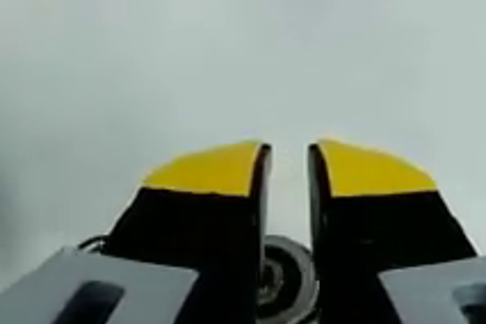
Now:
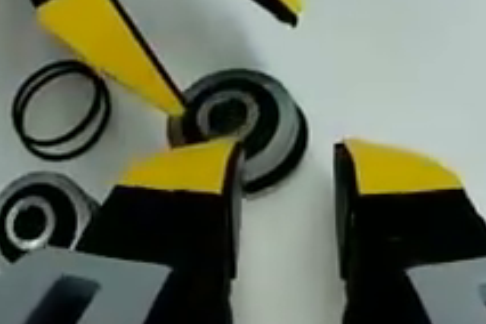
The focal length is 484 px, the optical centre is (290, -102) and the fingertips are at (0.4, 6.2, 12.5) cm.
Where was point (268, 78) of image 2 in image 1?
[290, 243]
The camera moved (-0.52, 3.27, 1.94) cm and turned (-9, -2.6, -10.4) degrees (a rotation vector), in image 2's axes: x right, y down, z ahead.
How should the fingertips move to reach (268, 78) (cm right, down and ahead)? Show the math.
Same point in image 1: (290, 243)
Lens distortion: too large to triangulate
Depth ≈ 14.8 cm
Right of the camera ≈ -0.7 cm
Down from the camera ≈ 5.8 cm
From the fingertips = (right, down, depth) - fingertips = (-0.7, 5.8, 14.8) - (0.4, 6.2, 12.5) = (-1.1, -0.4, 2.3) cm
Between the fingers? no
